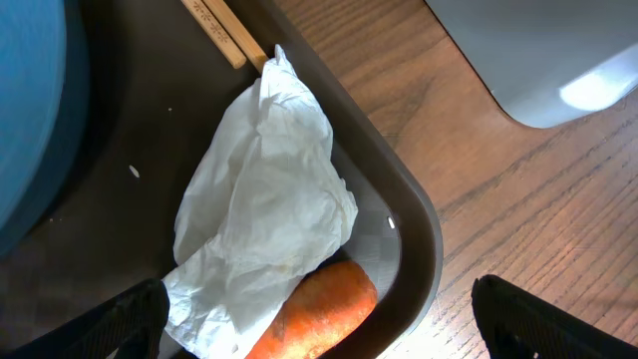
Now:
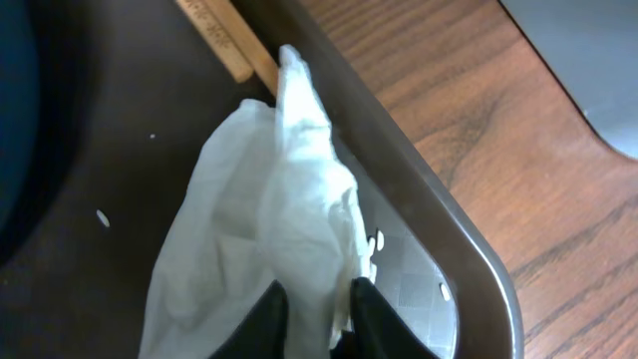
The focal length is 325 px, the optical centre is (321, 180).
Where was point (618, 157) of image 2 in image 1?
[516, 125]
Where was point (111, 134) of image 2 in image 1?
[137, 107]
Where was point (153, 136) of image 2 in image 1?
[170, 109]
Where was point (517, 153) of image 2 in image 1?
[444, 121]
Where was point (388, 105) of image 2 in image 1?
[348, 86]
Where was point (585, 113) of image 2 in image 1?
[492, 92]
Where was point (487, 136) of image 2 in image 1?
[422, 109]
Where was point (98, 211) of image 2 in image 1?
[130, 166]
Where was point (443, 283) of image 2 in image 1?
[389, 216]
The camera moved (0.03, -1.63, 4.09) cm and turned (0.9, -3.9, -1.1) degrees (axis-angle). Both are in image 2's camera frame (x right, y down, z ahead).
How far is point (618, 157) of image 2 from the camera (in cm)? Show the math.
Match in image 1: (516, 125)
Lens distortion: small
Without the rotation = (516, 125) rotated by (-0.9, 3.9, 1.1) degrees = (548, 132)
Shift in x = 548 - 618 = -70 px
Pixels from centre = 548 - 321 = 227 px
Depth = (focal length · move right - pixels from centre · move ahead) / shift = (325 · 0.03 - 227 · 4.09) / (-70) = (9.75 - 928.43) / (-70) = -918.68 / (-70) = 13.1 cm
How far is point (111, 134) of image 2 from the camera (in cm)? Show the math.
Match in image 1: (137, 107)
Lens distortion: small
Without the rotation = (137, 107) rotated by (-0.9, 3.9, 1.1) degrees = (167, 112)
Shift in x = 167 - 111 = 56 px
Pixels from centre = 167 - 321 = -154 px
Depth = (focal length · move right - pixels from centre · move ahead) / shift = (325 · 0.03 - (-154) · 4.09) / 56 = (9.75 - (-629.86)) / 56 = 639.61 / 56 = 11.4 cm
